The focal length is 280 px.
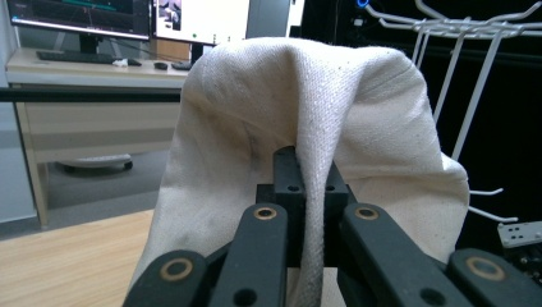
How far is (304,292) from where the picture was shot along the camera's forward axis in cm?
8.1

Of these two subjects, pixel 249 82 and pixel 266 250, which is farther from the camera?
pixel 249 82

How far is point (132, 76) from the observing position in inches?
47.76

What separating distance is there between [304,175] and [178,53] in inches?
79.05

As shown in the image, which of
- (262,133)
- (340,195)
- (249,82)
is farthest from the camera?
(262,133)

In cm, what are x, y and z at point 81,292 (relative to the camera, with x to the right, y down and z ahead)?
(-26.1, 19.0, 37.7)

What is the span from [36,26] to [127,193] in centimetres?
91.7

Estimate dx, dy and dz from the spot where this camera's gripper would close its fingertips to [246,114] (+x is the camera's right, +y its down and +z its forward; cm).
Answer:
(-2.0, -2.4, 0.6)

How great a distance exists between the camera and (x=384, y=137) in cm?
12.0

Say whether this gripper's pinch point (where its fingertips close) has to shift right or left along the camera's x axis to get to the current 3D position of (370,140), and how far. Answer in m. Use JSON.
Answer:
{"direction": "right", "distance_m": 0.033}

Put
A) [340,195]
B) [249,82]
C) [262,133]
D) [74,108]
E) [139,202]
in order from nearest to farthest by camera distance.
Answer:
[340,195]
[249,82]
[262,133]
[74,108]
[139,202]

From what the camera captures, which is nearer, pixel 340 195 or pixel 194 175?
pixel 340 195

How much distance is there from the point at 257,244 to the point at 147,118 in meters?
1.460

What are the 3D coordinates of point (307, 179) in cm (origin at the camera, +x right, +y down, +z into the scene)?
(1.1, 0.8, 8.5)

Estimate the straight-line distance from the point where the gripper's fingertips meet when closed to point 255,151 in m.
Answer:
0.036

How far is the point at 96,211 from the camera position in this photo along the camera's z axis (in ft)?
4.594

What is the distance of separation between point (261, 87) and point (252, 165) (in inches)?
2.02

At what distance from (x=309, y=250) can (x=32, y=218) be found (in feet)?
5.367

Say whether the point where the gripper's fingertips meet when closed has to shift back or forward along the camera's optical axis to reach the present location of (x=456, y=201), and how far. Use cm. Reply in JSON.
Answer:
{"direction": "forward", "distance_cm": 3.7}

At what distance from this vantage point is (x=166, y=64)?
1491 millimetres

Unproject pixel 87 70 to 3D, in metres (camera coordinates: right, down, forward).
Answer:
(-0.760, -0.342, 1.138)

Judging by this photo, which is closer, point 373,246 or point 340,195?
point 373,246

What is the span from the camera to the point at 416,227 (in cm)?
15.0

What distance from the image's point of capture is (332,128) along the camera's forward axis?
8.7 centimetres

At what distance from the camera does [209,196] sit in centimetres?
14.9

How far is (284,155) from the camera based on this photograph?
4.20 inches

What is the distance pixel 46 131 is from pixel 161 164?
2.813ft
